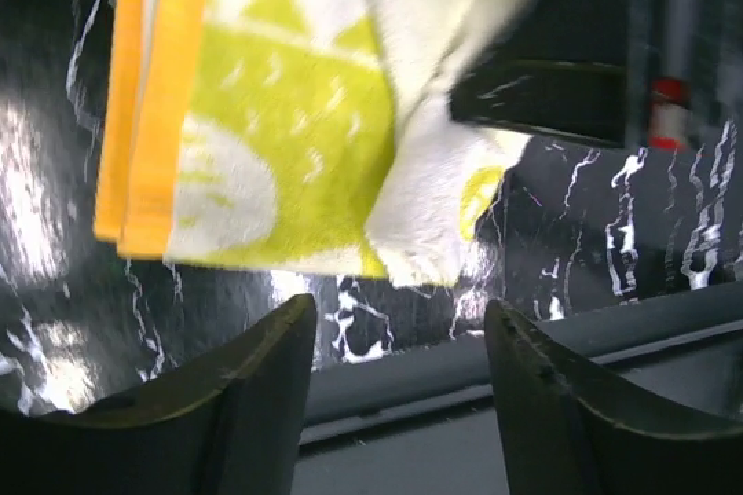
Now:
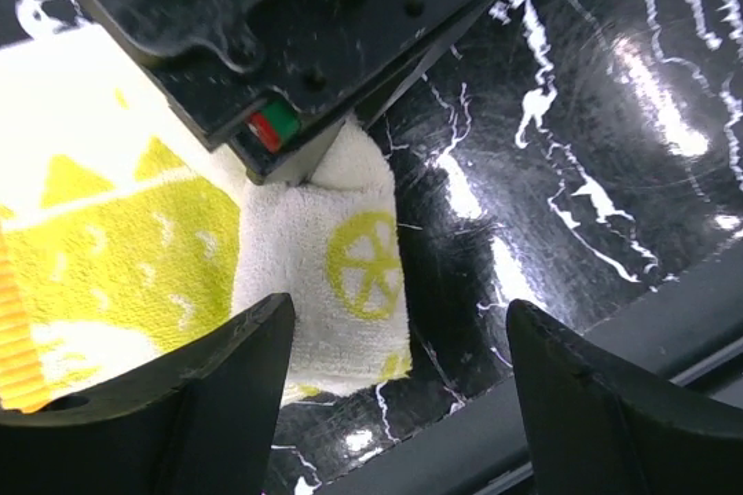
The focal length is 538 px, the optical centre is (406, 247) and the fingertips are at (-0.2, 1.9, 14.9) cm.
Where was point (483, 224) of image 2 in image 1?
[573, 221]
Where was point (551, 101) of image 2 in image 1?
[638, 168]
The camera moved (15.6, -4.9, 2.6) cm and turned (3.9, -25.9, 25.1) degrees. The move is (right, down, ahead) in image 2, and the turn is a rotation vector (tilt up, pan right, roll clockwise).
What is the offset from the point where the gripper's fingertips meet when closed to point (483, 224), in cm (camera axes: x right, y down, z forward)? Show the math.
Match in image 1: (573, 221)
Lens distortion: small
Without the rotation = (573, 221) rotated by (-3.9, 25.9, -25.1) degrees = (867, 104)
Parallax in x = 867 - 483 = 384 px
Pixels from centre = 867 - 406 = 461 px
Depth = (focal length × move right - pixels from centre × move ahead) / parallax = (538 × 15.6 - 461 × 2.6) / 384 = (8392.8 - 1198.6) / 384 = 7194.2 / 384 = 18.7 cm
Right of the camera = (x - centre x) × depth / focal length = (483 - 406) × 18.7 / 538 = 2.7 cm
Down from the camera = (y - centre y) × depth / focal length = (224 - 247) × 18.7 / 538 = -0.8 cm
From the fingertips = (right, down, depth) - fingertips = (2.7, -0.8, 18.7) - (-0.2, 1.9, 14.9) = (2.9, -2.7, 3.8) cm
Would closing now pinch that exact spot? no
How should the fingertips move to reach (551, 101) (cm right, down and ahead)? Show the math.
Match in image 1: (638, 168)
Lens distortion: small
Without the rotation = (638, 168) rotated by (-3.9, 25.9, -25.1) degrees = (930, -4)
Parallax in x = 930 - 551 = 379 px
Pixels from centre = 930 - 406 = 524 px
Depth = (focal length × move right - pixels from centre × move ahead) / parallax = (538 × 15.6 - 524 × 2.6) / 379 = (8392.8 - 1362.4) / 379 = 7030.4 / 379 = 18.5 cm
Right of the camera = (x - centre x) × depth / focal length = (551 - 406) × 18.5 / 538 = 5.0 cm
Down from the camera = (y - centre y) × depth / focal length = (101 - 247) × 18.5 / 538 = -5.0 cm
From the fingertips = (right, down, depth) - fingertips = (5.0, -5.0, 18.5) - (-0.2, 1.9, 14.9) = (5.2, -6.9, 3.6) cm
Would closing now pinch that exact spot? no
